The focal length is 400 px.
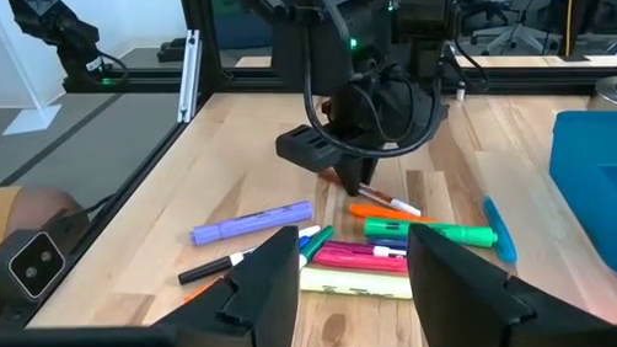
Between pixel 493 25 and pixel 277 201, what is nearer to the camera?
pixel 277 201

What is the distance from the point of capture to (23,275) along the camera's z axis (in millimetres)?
326

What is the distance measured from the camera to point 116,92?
0.746 metres

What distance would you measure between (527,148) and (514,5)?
11.489ft

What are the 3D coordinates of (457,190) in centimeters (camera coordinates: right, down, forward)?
(16.7, 1.8, 43.8)

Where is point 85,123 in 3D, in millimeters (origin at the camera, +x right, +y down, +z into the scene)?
(-1395, -312, 2517)

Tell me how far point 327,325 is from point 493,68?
57.1 centimetres

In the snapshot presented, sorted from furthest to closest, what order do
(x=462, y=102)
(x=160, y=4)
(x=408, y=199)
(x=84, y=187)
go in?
(x=160, y=4), (x=84, y=187), (x=462, y=102), (x=408, y=199)

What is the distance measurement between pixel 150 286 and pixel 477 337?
13.37 inches

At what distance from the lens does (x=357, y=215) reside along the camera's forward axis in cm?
41.1

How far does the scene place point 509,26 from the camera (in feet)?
11.087

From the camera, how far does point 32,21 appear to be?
644 millimetres

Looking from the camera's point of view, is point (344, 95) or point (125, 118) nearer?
point (344, 95)

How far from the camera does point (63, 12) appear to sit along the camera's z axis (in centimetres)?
65.6

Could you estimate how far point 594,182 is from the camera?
34.7cm

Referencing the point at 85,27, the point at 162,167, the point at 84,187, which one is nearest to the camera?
the point at 162,167

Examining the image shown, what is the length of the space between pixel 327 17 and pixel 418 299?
0.223 meters

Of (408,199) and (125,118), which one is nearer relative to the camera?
(408,199)

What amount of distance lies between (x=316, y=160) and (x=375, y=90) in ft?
0.265

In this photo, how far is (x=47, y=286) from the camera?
1.133 ft

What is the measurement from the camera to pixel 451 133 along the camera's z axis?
1.775 feet

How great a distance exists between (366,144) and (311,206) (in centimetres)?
8.7

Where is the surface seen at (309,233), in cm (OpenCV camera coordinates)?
(0.1, 5.8, 38.6)
